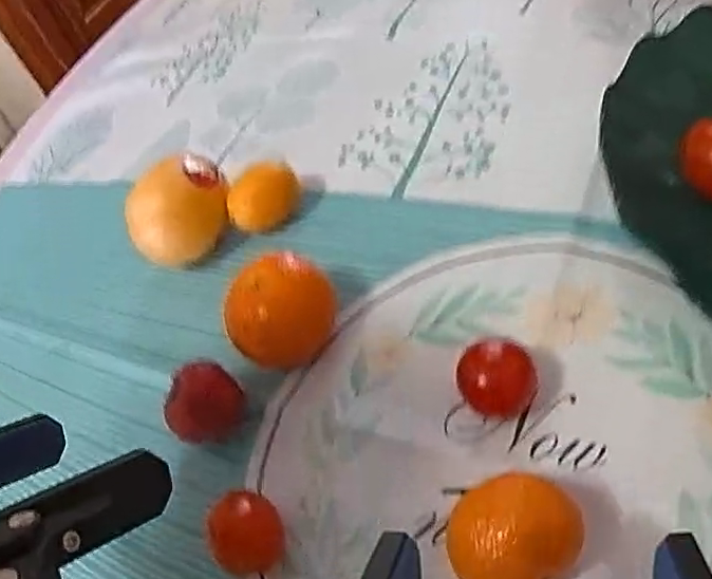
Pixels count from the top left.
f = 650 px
### how far the spot at [460, 276] from the spot at [404, 180]
a) 42 millimetres
b) 69 millimetres
b) 69 millimetres

### By how much does the camera's distance to the spot at [426, 22] exceed its distance to the small orange near [516, 534]?
a) 140 millimetres
b) 232 millimetres
b) 232 millimetres

### what is distance of the spot at [460, 276] to the camera
a) 501 millimetres
b) 261 millimetres
b) 261 millimetres

### In this picture, how far from the camera is the spot at [415, 434]?
a) 2217 millimetres
b) 227 millimetres
c) 1038 millimetres
d) 486 millimetres
b) 227 millimetres

### How far into the scene is the spot at [404, 180], counting from the camera?
a) 649 millimetres
b) 2899 millimetres
c) 1372 millimetres
d) 307 millimetres
d) 307 millimetres

### depth from camera for the spot at [174, 246]
a) 305 millimetres
b) 604 millimetres
c) 78 millimetres
d) 154 millimetres
a) 305 millimetres

### Give me the range from the camera to the spot at [240, 213].
a) 162 millimetres
b) 45 millimetres
c) 307 millimetres
d) 86 millimetres
c) 307 millimetres

